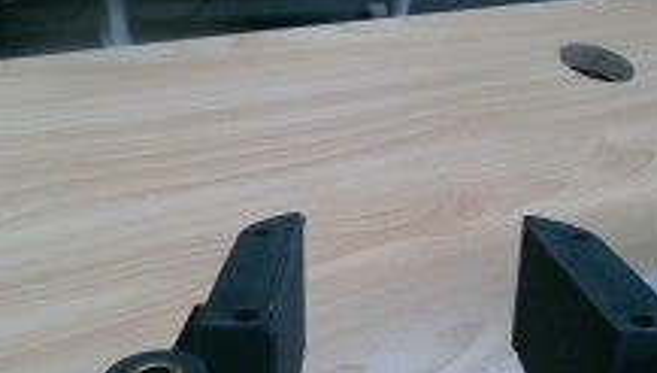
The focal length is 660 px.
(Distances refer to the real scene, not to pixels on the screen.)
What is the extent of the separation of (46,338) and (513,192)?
0.684 feet

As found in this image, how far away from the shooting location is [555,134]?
353 mm

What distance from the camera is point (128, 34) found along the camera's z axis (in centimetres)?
167.2

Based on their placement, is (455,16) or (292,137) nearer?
(292,137)

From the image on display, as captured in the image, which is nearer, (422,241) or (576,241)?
(576,241)

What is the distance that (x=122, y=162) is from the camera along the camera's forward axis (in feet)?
0.97

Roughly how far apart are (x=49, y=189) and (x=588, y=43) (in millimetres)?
351

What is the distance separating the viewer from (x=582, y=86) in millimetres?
399

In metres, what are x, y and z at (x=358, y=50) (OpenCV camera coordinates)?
(0.018, -0.081, 0.400)

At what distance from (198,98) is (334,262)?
12.8 cm

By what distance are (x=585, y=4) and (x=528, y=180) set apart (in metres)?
0.25

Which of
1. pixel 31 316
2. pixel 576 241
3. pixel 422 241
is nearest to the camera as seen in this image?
pixel 576 241

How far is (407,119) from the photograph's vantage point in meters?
0.35

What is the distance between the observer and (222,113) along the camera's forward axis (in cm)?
33.3

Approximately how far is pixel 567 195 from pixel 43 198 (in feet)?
0.77

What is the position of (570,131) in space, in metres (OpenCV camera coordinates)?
(0.132, -0.029, 0.357)

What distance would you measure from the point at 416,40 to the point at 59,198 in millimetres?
240

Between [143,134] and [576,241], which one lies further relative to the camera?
[143,134]

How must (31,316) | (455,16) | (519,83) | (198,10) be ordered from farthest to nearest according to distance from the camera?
(198,10) → (455,16) → (519,83) → (31,316)

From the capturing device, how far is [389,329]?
0.24 metres

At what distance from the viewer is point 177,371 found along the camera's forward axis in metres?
0.07

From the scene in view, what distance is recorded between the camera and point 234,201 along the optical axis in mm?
282

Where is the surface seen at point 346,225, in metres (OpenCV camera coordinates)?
(0.008, 0.017, 0.278)
